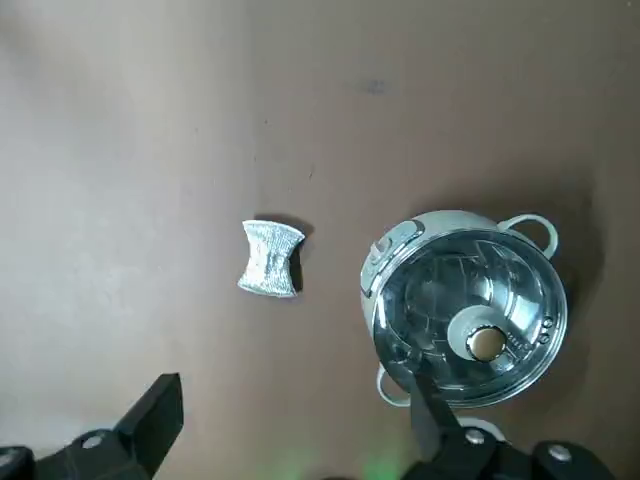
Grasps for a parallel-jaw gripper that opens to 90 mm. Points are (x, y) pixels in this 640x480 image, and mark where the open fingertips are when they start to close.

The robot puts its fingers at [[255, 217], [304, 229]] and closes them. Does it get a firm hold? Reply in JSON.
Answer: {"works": false, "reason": "finger_hits_object"}

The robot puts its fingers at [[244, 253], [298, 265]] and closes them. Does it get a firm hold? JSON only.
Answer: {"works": true}

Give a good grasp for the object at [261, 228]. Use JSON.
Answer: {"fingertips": [[244, 254], [298, 262]]}

